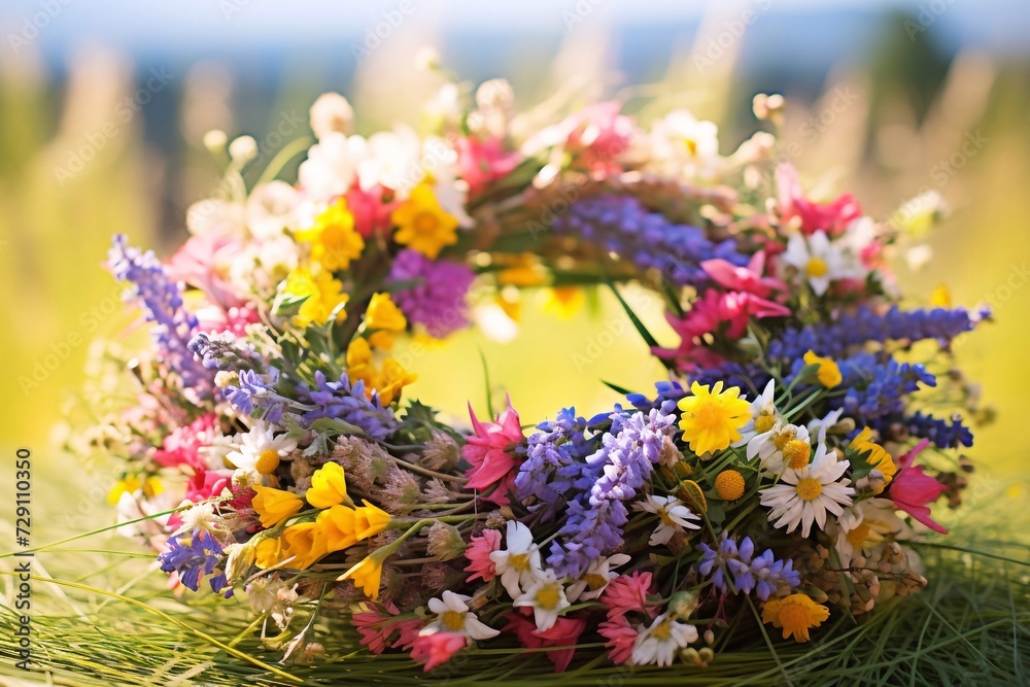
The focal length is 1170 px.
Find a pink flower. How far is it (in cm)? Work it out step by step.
Location: (715, 321)
Endpoints: (655, 354), (765, 299)
Span in the image = √((765 - 655)² + (354 - 299)²) = 123 px
True span ≈ 5.0 cm
Depth = focal length · true span / span in the image = 1170 · 5.0 / 123 = 47.6 cm
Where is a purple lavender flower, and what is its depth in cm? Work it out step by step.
Location: (876, 331)
Endpoints: (770, 345), (987, 314)
Span in the image = √((987 - 770)² + (345 - 314)²) = 219 px
True span ≈ 8.9 cm
Depth = focal length · true span / span in the image = 1170 · 8.9 / 219 = 47.5 cm
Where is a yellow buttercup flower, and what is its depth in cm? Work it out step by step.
Location: (713, 417)
Endpoints: (687, 443), (740, 389)
Span in the image = √((740 - 687)² + (443 - 389)²) = 76 px
True span ≈ 2.5 cm
Depth = focal length · true span / span in the image = 1170 · 2.5 / 76 = 38.5 cm
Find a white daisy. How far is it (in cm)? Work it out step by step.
Location: (810, 493)
Endpoints: (769, 521), (849, 466)
Span in the image = √((849 - 769)² + (521 - 466)²) = 97 px
True span ≈ 3.2 cm
Depth = focal length · true span / span in the image = 1170 · 3.2 / 97 = 38.6 cm
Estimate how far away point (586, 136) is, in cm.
53.2
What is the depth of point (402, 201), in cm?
51.6
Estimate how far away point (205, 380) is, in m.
0.432
